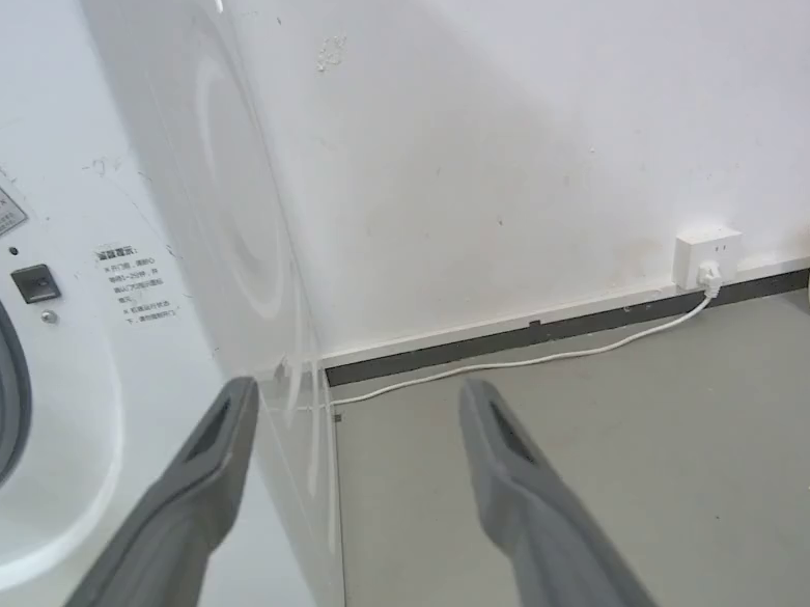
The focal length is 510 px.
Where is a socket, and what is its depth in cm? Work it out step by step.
Location: (706, 253)
Edge pixels: (674, 258), (739, 258)
Size in the image = 739 - 674 = 65 px
Real size ≈ 10.8 cm
Depth = focal length · real size / size in the image = 510 · 10.8 / 65 = 84.7 cm
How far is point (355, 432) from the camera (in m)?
0.873
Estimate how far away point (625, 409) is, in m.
0.766
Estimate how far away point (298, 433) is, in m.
0.525
